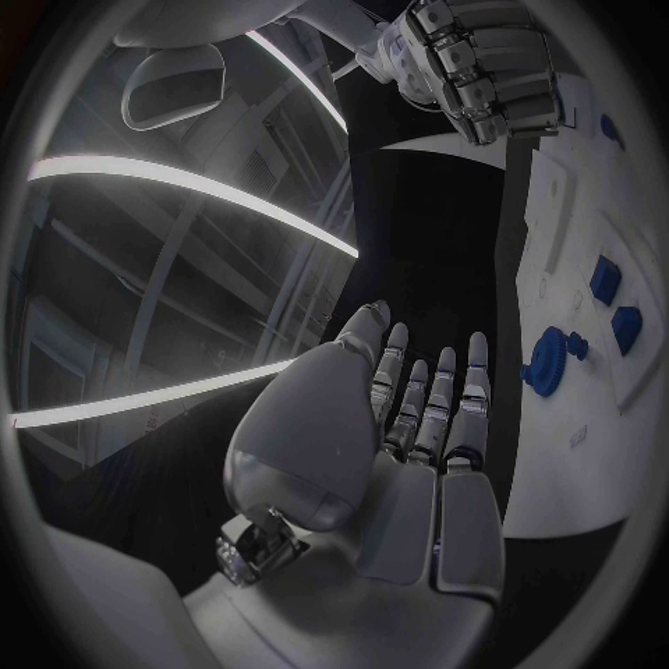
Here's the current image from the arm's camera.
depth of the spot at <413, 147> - 906mm.
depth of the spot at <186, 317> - 1826mm.
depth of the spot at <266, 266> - 2412mm.
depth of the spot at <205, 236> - 1811mm.
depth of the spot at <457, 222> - 1090mm.
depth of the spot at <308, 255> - 3105mm.
